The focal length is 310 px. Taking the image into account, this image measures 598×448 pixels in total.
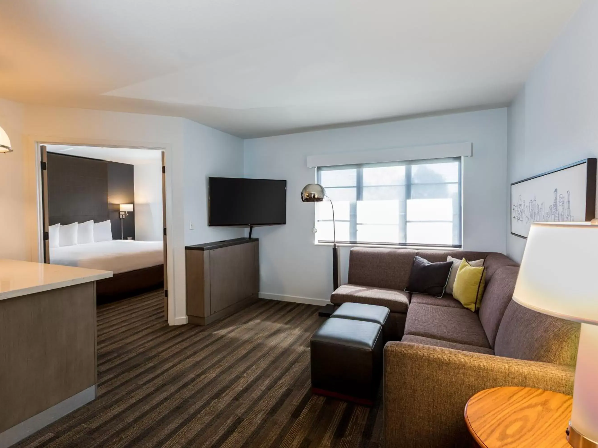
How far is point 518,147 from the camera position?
2.88 meters

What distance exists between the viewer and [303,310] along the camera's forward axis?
414 cm

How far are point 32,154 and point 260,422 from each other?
3426 millimetres

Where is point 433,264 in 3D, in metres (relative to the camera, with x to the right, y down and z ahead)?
(1.41, 0.43, 3.26)

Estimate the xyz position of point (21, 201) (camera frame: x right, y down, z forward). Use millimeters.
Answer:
(-2848, -234, 3168)

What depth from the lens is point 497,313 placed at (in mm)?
2092

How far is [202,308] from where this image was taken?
3588mm

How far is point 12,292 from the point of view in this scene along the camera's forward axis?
170 cm

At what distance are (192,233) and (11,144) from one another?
1949mm

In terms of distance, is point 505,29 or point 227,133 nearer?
point 505,29

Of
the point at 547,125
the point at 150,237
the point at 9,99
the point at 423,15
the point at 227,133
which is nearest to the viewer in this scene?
the point at 423,15

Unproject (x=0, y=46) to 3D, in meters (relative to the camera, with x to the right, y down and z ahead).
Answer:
(-1.99, -1.18, 2.05)

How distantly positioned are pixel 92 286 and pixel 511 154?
396 centimetres

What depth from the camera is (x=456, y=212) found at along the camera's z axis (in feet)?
12.1

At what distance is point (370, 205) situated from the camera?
4.13m

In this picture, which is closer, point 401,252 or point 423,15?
point 423,15

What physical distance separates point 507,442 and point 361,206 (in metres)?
3.35

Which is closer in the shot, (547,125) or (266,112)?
(547,125)

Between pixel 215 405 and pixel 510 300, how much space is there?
6.84ft

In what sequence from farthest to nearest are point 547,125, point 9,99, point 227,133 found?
point 227,133 → point 9,99 → point 547,125

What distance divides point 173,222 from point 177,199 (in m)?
0.27

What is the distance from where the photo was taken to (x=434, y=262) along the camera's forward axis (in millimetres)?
3483

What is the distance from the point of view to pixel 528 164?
2559mm
